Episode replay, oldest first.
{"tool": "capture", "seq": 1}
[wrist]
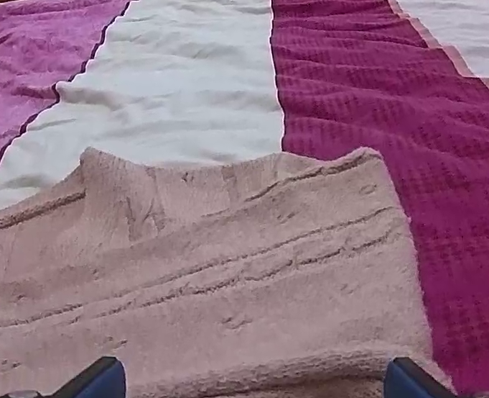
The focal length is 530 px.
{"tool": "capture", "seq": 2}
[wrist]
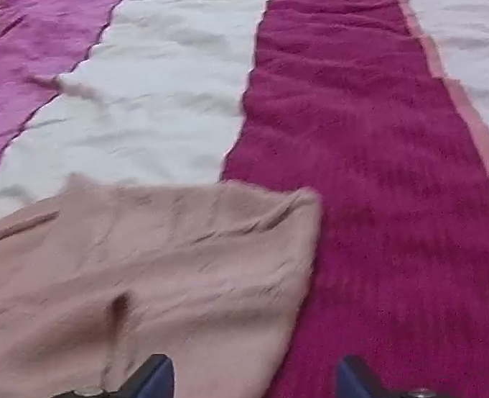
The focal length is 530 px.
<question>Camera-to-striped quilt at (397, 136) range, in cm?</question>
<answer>roughly 40.1 cm</answer>
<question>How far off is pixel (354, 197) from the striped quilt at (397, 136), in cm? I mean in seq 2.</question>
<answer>roughly 8.2 cm</answer>
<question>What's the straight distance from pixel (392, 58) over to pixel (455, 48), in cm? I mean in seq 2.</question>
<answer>roughly 7.0 cm</answer>
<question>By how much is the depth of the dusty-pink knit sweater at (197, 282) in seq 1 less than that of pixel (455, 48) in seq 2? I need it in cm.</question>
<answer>27.3 cm</answer>
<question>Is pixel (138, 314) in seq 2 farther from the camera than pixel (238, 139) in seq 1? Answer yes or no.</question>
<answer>no</answer>
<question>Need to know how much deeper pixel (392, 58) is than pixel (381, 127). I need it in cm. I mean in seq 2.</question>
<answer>roughly 12.5 cm</answer>
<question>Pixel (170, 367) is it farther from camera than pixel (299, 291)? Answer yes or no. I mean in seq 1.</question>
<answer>no</answer>
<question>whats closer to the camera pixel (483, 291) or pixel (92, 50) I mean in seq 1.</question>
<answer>pixel (483, 291)</answer>
